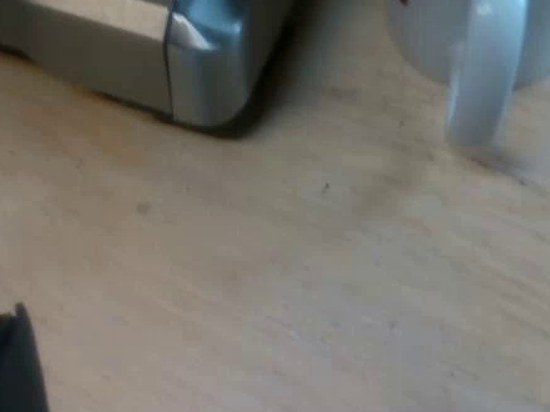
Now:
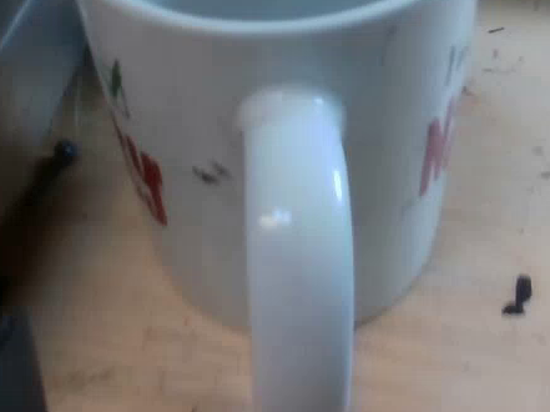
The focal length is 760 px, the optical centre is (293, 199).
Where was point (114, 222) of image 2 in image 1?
[361, 0]
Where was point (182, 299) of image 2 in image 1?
[401, 55]
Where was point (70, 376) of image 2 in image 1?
[331, 90]
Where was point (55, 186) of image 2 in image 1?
out of view
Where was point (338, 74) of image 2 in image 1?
out of view
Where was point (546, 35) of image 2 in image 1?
out of view
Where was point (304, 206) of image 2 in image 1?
[502, 3]
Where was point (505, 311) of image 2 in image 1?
out of view
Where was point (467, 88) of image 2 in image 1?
out of view
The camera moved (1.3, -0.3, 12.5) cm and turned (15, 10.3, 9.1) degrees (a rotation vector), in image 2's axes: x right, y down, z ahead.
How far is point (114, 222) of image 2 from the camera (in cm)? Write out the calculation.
In image 1: (361, 0)
Lens distortion: small
With the camera's turn undone = (361, 0) rotated by (-15, -10.3, -9.1) degrees = (208, 206)
Parallax in x = 208 - 114 = 94 px
Pixels from centre = 208 - 293 = -85 px
Depth = (focal length * move right - pixels from centre * move ahead) / parallax = (760 * 1.3 - (-85) * 12.5) / 94 = (988 - (-1062.5)) / 94 = 2050.5 / 94 = 21.8 cm
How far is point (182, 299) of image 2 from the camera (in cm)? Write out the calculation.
In image 1: (401, 55)
Lens distortion: small
With the camera's turn undone = (401, 55) rotated by (-15, -10.3, -9.1) degrees = (255, 252)
Parallax in x = 255 - 182 = 73 px
Pixels from centre = 255 - 293 = -38 px
Depth = (focal length * move right - pixels from centre * move ahead) / parallax = (760 * 1.3 - (-38) * 12.5) / 73 = (988 - (-475)) / 73 = 1463 / 73 = 20.0 cm
